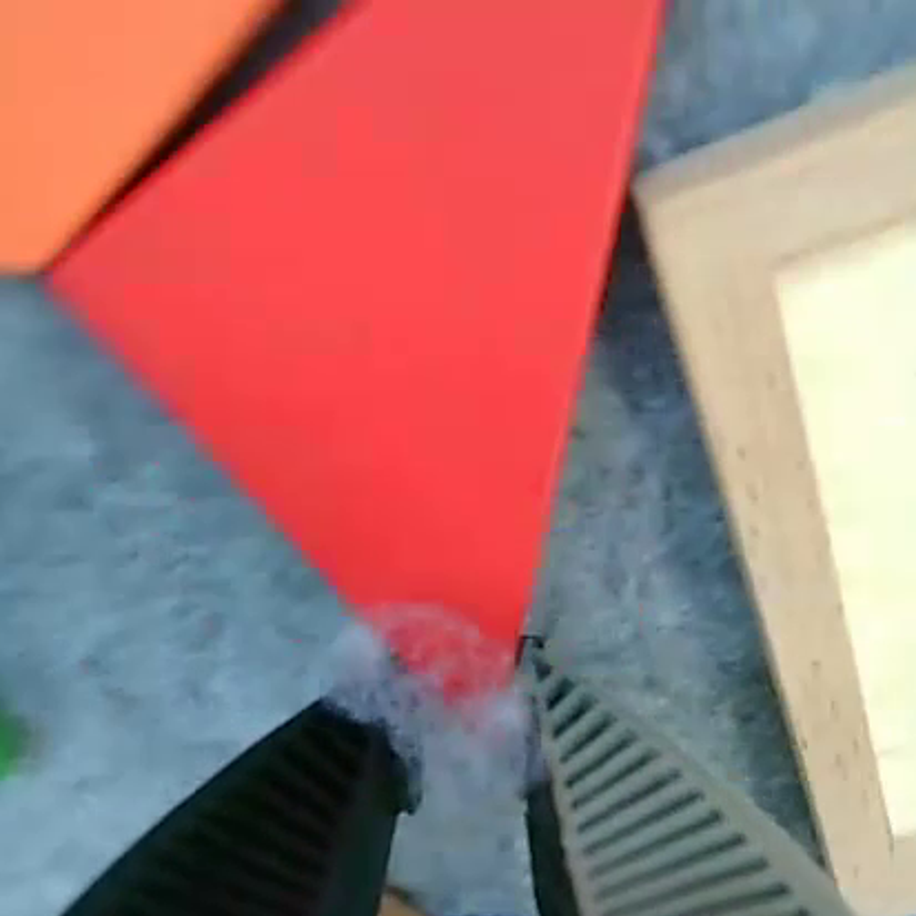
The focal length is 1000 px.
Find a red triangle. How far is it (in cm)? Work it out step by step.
Pixel: (367, 313)
Edge pixels: (97, 220), (591, 336)
Size in pixels = sqrt((591 - 97)^2 + (336 - 220)^2) = 507 px
Real size ≈ 4.4 cm
Depth = focal length * real size / size in pixels = 1000 * 4.4 / 507 = 8.7 cm
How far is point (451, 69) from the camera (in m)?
0.076
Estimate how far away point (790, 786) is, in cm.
14.6
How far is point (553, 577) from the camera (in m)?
0.120
